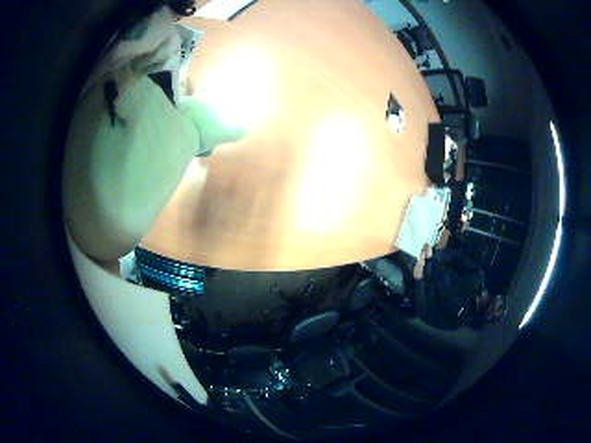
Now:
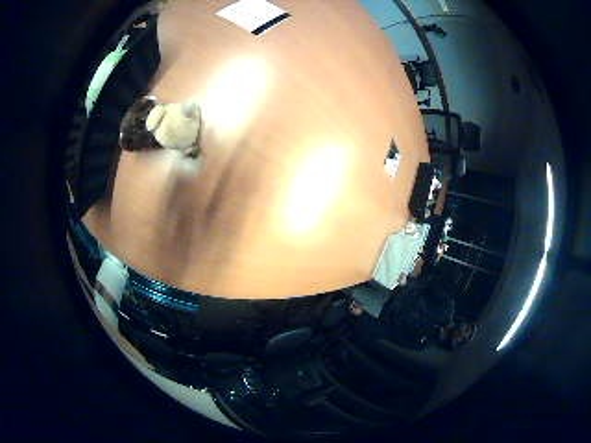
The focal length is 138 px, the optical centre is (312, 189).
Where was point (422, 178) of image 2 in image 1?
[434, 139]
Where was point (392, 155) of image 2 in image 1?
[395, 111]
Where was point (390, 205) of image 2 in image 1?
[404, 165]
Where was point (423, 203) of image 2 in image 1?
[441, 165]
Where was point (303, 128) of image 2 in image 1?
[288, 81]
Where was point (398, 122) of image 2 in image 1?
[395, 78]
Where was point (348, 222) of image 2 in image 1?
[357, 179]
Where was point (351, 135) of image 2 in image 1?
[343, 86]
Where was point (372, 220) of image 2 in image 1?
[385, 180]
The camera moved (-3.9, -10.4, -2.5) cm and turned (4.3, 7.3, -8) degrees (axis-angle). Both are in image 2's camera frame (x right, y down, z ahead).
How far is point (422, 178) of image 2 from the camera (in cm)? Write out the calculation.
Match in image 1: (434, 139)
Lens distortion: too large to triangulate
Depth by eye ≈ 89.9 cm
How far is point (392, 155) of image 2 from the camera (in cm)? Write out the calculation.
Match in image 1: (395, 111)
Lens distortion: too large to triangulate
Depth by eye ≈ 61.7 cm
